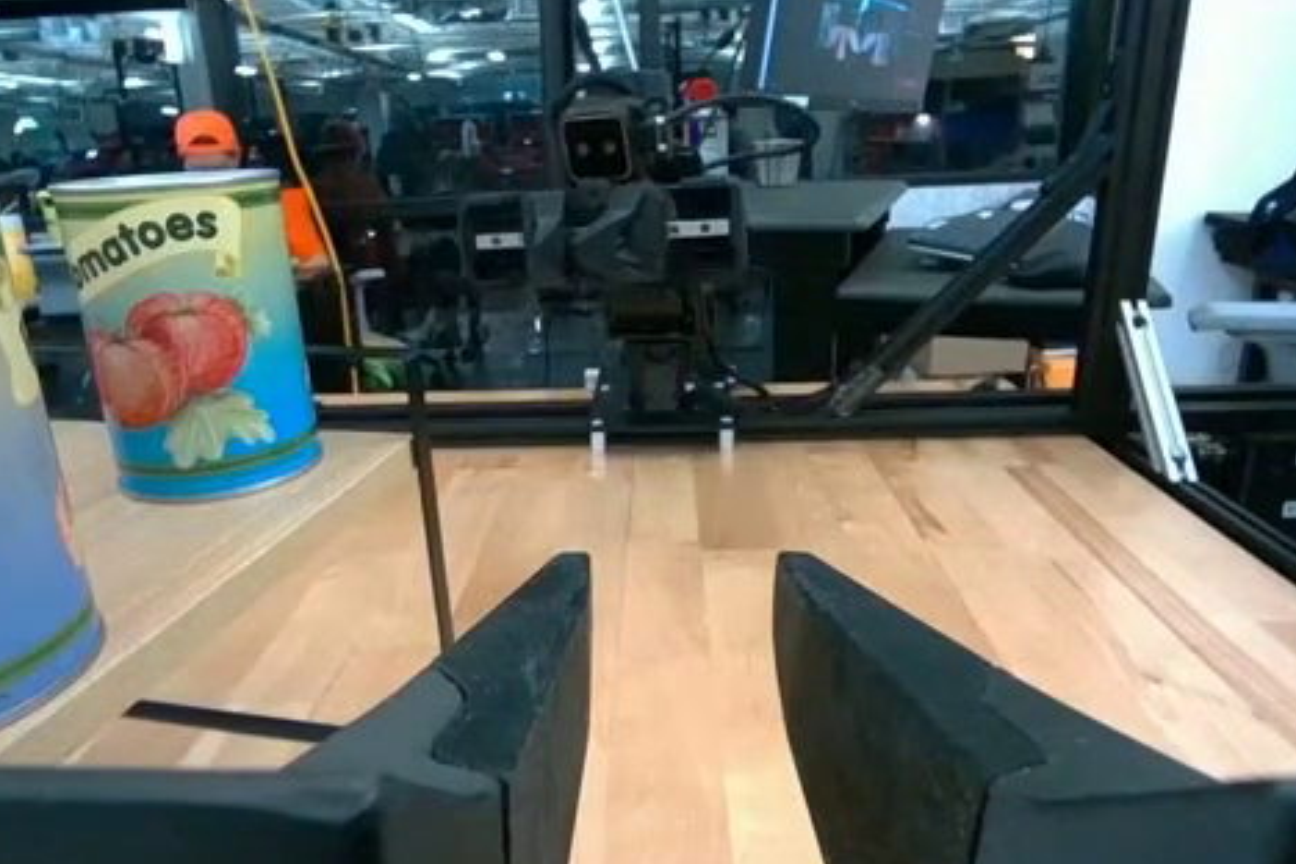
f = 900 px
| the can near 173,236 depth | 26 centimetres. |
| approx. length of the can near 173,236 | 10 centimetres. |
